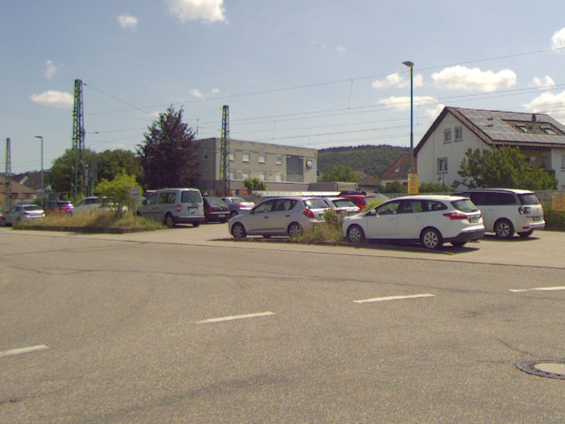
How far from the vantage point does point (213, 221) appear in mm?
29220

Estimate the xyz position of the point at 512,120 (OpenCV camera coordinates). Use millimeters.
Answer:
(21938, -8388, 54437)

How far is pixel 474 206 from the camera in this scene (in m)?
16.4

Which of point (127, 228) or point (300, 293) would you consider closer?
point (300, 293)

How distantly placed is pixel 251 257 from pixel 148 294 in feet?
18.3

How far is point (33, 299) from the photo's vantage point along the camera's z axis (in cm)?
957

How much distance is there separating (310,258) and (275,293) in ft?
16.9

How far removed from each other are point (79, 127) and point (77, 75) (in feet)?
13.8

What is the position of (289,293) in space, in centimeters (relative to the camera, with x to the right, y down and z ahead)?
(13, 126, 954)

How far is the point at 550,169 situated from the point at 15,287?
45.3 metres

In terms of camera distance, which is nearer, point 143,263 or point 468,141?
point 143,263

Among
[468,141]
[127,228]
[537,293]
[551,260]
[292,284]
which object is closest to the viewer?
[537,293]

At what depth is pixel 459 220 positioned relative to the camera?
622 inches

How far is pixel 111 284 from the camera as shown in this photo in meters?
11.2

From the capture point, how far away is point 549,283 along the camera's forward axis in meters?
10.00

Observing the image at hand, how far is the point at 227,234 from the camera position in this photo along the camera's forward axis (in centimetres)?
2124

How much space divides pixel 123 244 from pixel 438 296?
1265 centimetres

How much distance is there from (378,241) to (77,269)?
26.5 ft

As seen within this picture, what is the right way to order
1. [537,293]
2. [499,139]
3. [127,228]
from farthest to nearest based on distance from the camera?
[499,139] > [127,228] > [537,293]

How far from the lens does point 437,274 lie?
1123cm

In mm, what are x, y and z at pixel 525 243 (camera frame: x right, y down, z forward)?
(6755, 838, 15943)

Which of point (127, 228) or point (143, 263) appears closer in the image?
point (143, 263)

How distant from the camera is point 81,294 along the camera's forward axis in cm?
972
